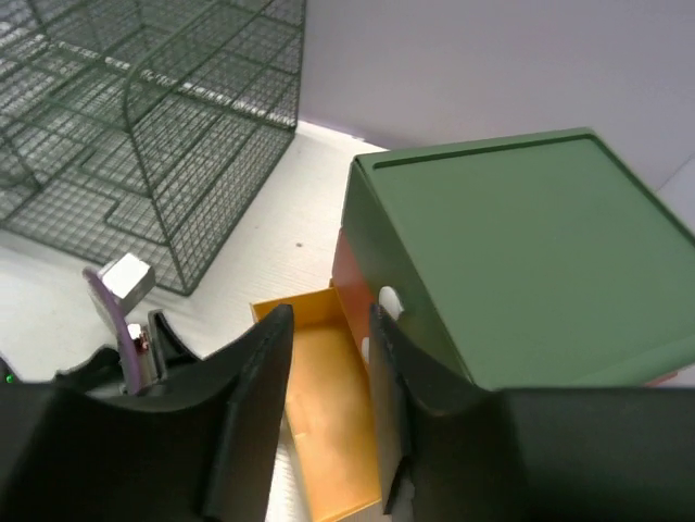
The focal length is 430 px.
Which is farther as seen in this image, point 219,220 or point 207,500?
point 219,220

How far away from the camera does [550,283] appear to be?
0.772ft

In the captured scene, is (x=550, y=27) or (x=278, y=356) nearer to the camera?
(x=278, y=356)

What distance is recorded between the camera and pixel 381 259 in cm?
26.5

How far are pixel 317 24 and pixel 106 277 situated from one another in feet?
1.322

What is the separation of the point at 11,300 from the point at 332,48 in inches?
18.36

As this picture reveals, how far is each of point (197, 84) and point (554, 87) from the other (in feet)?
1.649

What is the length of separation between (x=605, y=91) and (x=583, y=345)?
1.382ft

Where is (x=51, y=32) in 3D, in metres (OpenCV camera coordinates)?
(-0.412, -0.327, 0.585)

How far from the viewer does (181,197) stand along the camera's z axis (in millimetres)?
519

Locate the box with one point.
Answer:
(510, 250)

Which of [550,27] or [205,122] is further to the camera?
[205,122]

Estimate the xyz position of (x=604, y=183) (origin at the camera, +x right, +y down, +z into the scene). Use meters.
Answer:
(0.180, -0.059, 0.295)

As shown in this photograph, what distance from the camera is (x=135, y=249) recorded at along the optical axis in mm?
465

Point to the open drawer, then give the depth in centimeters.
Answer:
[331,404], 40.0 centimeters

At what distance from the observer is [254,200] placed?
535 millimetres

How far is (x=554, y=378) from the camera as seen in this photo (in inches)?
7.92

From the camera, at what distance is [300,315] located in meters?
0.421

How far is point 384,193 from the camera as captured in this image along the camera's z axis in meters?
0.257
